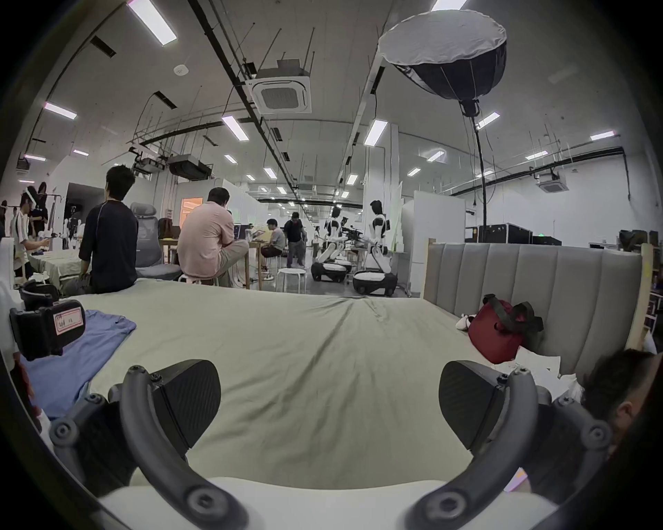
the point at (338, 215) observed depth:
3.97 meters
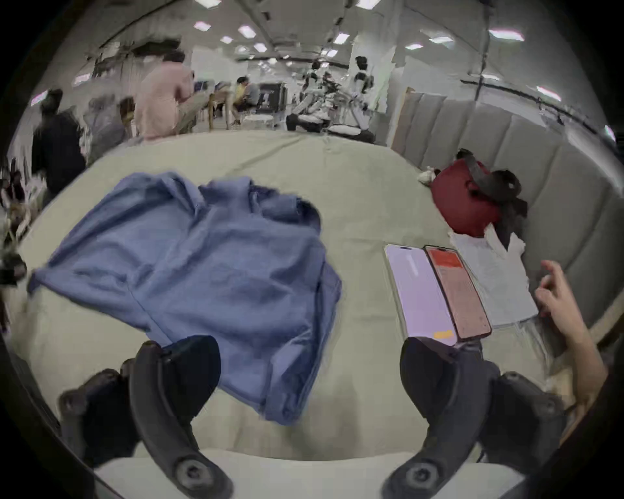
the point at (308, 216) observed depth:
0.25 meters
